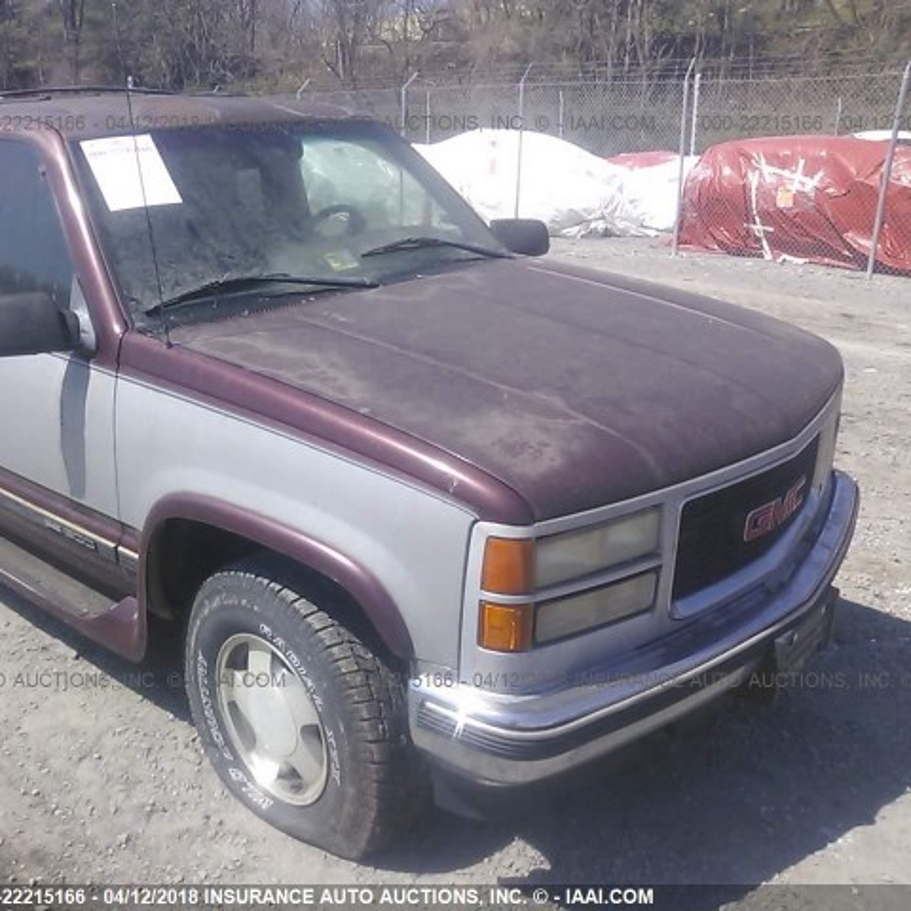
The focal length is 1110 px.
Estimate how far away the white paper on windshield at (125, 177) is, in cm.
353.3
